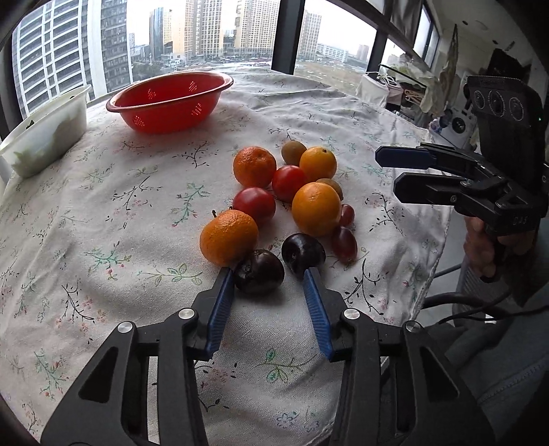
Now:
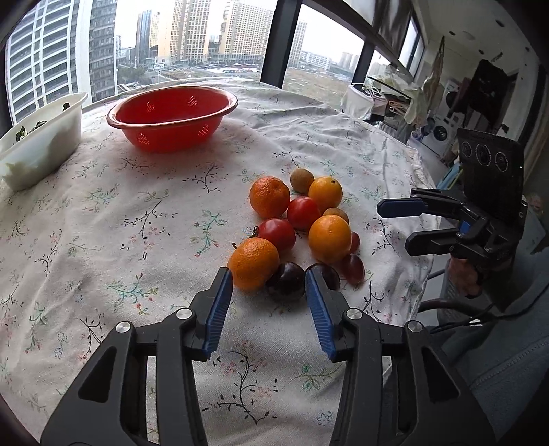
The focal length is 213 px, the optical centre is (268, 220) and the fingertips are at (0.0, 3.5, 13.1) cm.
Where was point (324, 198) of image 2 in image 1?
[315, 168]
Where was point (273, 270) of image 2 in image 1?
[249, 243]
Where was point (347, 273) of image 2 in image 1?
[337, 249]
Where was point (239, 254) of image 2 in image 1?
[214, 226]
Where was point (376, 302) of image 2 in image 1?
[369, 284]
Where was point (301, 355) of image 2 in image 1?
[269, 341]
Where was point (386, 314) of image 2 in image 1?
[382, 299]
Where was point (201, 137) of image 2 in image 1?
[195, 117]
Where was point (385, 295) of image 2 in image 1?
[381, 277]
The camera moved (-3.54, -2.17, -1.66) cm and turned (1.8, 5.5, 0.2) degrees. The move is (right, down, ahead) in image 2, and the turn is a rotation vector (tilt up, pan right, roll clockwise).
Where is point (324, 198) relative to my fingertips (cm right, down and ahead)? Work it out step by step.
Same point in image 1: (315, 168)
Lens distortion: small
With the camera's turn undone = (315, 168) rotated by (-1.8, -5.5, -0.2) degrees = (294, 176)
Shift in x = 294 − 324 = -30 px
Pixels from centre = 294 − 268 = 26 px
Depth = (focal length × move right − pixels from centre × move ahead) / shift = (213 × (-3.54) − 26 × (-1.66)) / (-30) = (-754.02 − (-43.16)) / (-30) = -710.86 / (-30) = 23.7 cm
Right of the camera ≈ 6.5 cm
Down from the camera ≈ -2.5 cm
From the fingertips = (right, down, depth) − fingertips = (6.5, -2.5, 23.7) − (0.0, 3.5, 13.1) = (6.5, -6.0, 10.6) cm
Between the fingers? no
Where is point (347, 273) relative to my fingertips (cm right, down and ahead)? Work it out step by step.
Same point in image 1: (337, 249)
Lens distortion: too large to triangulate
Depth ≈ 18.7 cm
Right of the camera ≈ 7.5 cm
Down from the camera ≈ 5.0 cm
From the fingertips = (right, down, depth) − fingertips = (7.5, 5.0, 18.7) − (0.0, 3.5, 13.1) = (7.5, 1.5, 5.6) cm
Between the fingers? no
